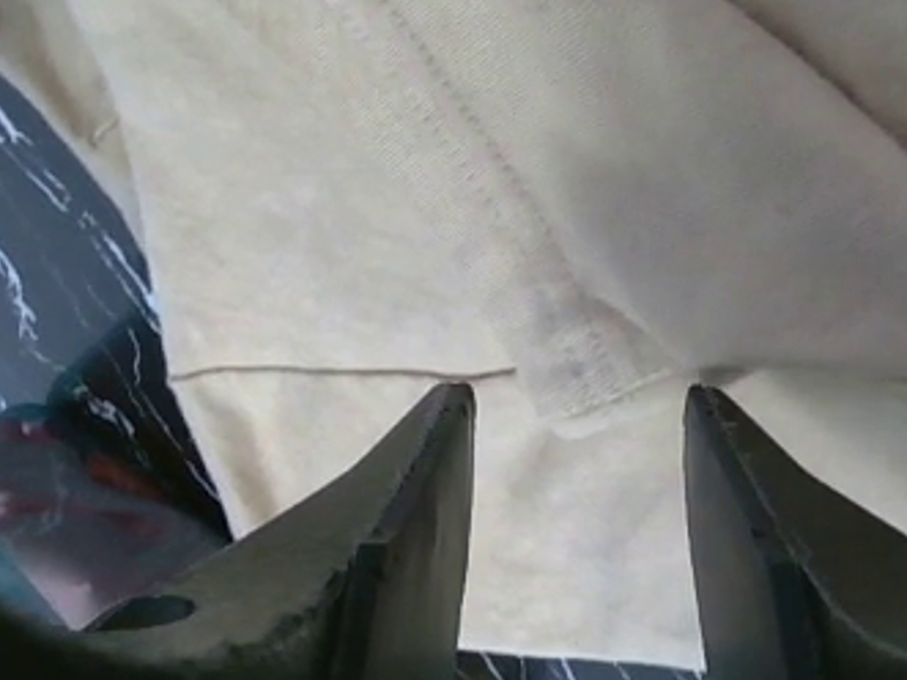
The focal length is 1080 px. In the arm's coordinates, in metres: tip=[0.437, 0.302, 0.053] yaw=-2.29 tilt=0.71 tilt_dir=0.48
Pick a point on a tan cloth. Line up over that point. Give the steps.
Tan cloth: at (897, 15)
Where the gripper would land: (655, 346)
Offset right in the picture ≈ 0.023 m
Offset up in the picture ≈ 0.053 m
Picture right, in the arm's axes = (cos(yaw), sin(yaw)) = (cos(-2.29), sin(-2.29)) = (-0.659, -0.752)
Picture up, in the arm's axes = (-sin(yaw), cos(yaw)) = (0.752, -0.659)
Move = offset right × picture right + offset up × picture up = 0.023 × (-0.659, -0.752) + 0.053 × (0.752, -0.659) = (0.025, -0.052) m
Target = tip + move = (0.437, 0.302) + (0.025, -0.052) = (0.462, 0.250) m
Distance to move = √(0.025² + (-0.052)²) = 0.058 m
Lined up before the move (within 0.02 m)? 0.058 ≥ 0.02, so no
